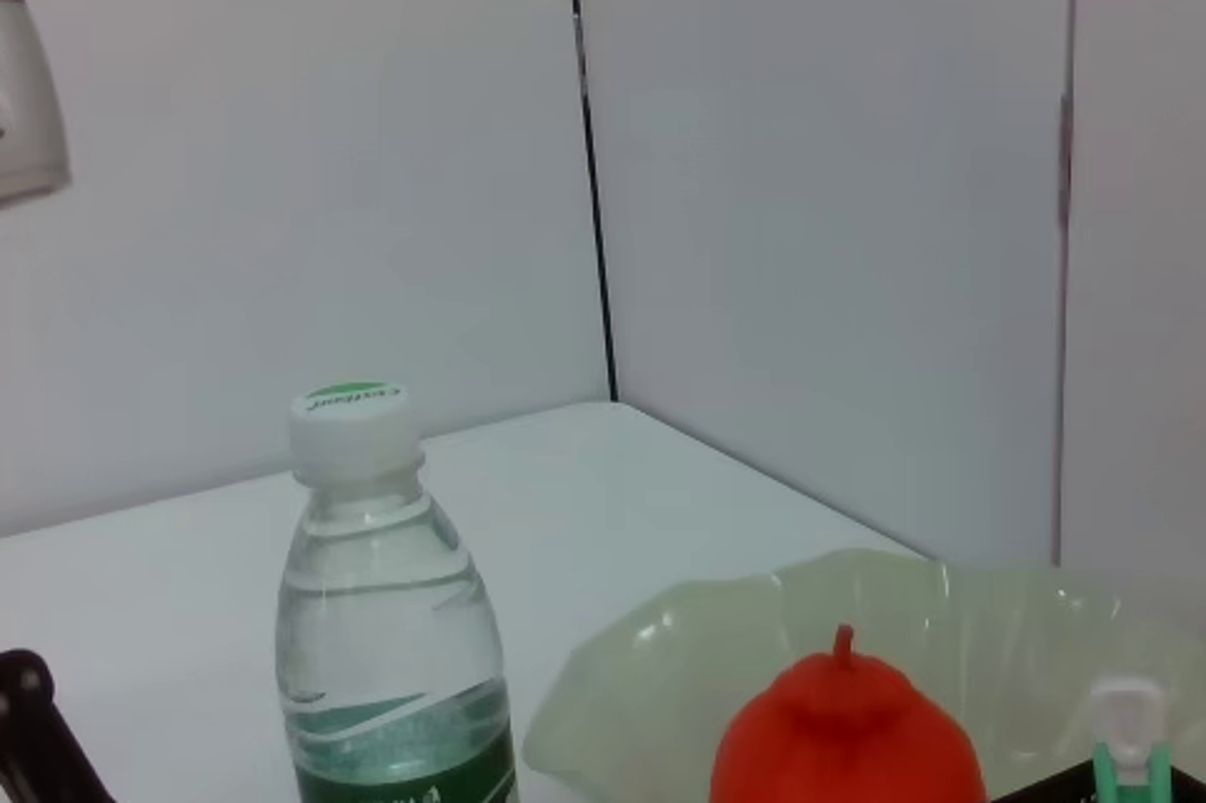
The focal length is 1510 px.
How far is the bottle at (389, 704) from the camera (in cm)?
38.9
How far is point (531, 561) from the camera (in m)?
0.723
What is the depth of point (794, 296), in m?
0.744
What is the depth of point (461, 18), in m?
0.844
